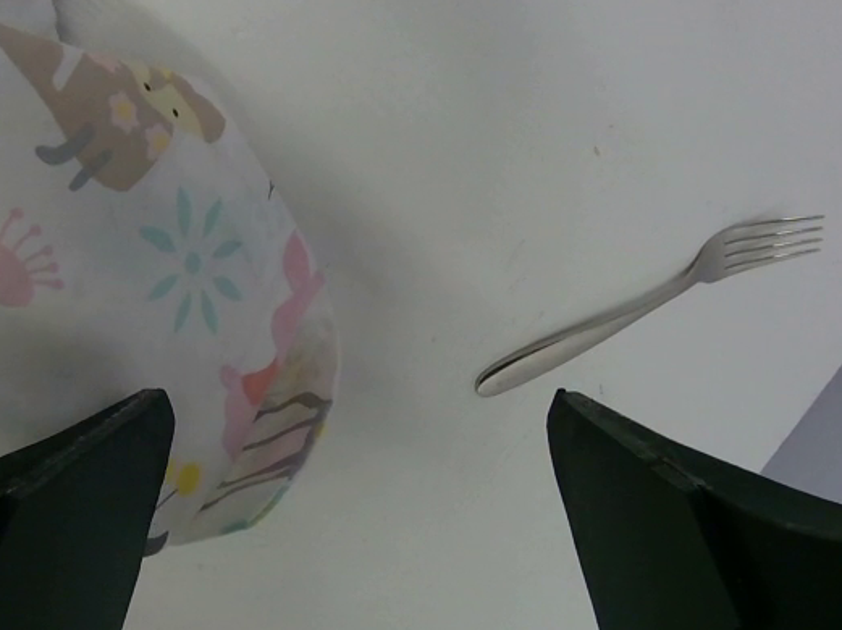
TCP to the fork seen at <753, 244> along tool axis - 160 mm
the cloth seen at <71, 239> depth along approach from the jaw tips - 14 mm
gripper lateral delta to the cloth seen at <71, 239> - 58 mm left
